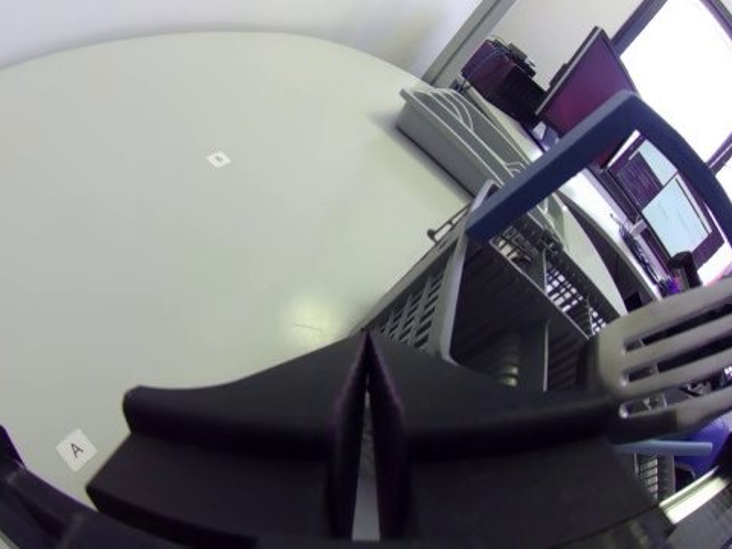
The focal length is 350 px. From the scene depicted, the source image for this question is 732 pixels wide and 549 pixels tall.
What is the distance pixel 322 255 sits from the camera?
0.842ft

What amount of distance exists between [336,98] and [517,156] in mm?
411

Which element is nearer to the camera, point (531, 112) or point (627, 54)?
point (531, 112)

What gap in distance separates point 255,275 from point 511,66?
1.29 m

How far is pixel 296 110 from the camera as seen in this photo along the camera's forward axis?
36.4 centimetres

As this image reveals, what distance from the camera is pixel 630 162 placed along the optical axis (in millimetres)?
1298

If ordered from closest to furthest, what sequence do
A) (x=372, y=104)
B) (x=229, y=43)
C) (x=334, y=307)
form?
1. (x=334, y=307)
2. (x=229, y=43)
3. (x=372, y=104)

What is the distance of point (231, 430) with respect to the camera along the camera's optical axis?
3.8 cm

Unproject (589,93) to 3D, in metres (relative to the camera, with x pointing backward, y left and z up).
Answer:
(-0.987, -0.861, 0.674)

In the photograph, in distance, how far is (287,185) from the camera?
0.28 m

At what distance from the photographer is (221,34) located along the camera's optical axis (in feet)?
1.30

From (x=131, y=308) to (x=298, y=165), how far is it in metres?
0.20

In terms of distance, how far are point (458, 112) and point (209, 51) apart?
417 millimetres

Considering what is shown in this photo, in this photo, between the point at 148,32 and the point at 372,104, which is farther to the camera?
the point at 372,104

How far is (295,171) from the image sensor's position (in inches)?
11.70

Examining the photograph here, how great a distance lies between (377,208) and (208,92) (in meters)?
0.22

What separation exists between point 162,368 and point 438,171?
0.42 m

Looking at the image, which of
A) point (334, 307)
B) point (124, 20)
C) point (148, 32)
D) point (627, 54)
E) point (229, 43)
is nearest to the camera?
point (334, 307)

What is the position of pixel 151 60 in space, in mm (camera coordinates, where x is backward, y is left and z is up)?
(-278, 244, 236)

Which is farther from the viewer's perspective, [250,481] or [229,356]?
[229,356]

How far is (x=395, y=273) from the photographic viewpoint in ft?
0.95

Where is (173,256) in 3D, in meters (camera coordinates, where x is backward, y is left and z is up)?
(-0.188, 0.118, 0.009)

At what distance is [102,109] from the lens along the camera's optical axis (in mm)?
210
